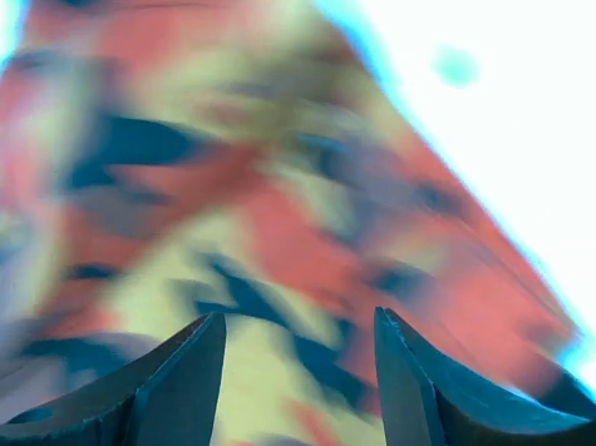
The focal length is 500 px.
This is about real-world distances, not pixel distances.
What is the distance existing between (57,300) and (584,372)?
248 mm

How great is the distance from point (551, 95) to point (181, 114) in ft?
0.547

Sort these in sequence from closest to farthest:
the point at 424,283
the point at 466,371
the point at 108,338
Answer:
the point at 466,371 → the point at 424,283 → the point at 108,338

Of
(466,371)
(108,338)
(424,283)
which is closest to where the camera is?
(466,371)

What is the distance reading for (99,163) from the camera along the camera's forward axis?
24.7 centimetres

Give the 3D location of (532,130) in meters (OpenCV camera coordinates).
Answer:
(0.102, -0.040, 0.213)

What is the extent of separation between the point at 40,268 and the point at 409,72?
205 millimetres

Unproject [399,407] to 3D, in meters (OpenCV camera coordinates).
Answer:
(0.021, 0.038, 0.099)

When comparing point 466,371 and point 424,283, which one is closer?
point 466,371

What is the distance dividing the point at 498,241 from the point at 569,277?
32mm

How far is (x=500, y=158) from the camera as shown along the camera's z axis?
21.7cm

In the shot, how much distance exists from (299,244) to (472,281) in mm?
81

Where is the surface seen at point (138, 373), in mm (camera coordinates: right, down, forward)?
(-31, 29, 95)

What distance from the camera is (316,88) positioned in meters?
0.240

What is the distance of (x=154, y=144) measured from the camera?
0.243 meters

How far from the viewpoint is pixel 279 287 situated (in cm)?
23.7

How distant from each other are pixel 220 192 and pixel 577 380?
7.11 inches

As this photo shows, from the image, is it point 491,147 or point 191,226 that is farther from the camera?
point 191,226

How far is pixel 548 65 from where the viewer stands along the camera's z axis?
21.4 cm

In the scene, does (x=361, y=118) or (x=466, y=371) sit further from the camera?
(x=361, y=118)

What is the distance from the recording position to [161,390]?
89mm

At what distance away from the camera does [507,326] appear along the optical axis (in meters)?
0.205

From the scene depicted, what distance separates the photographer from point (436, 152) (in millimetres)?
228
